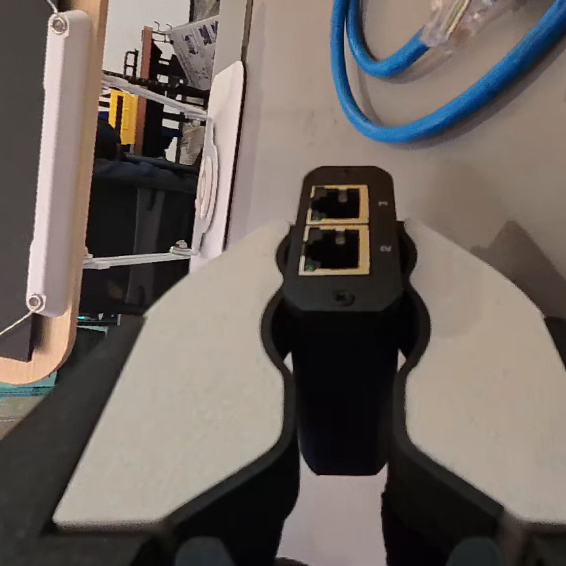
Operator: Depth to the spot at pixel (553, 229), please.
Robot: 11.2 centimetres
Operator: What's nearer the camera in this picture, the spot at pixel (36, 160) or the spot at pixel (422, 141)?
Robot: The spot at pixel (422, 141)
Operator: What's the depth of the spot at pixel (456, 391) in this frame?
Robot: 7.7 centimetres
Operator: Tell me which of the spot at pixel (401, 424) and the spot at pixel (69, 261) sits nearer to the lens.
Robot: The spot at pixel (401, 424)
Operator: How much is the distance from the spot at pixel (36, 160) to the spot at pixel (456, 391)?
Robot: 38.2 centimetres
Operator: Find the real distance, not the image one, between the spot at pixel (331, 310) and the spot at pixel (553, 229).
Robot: 5.8 centimetres
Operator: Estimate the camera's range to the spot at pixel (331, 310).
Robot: 9.3 centimetres
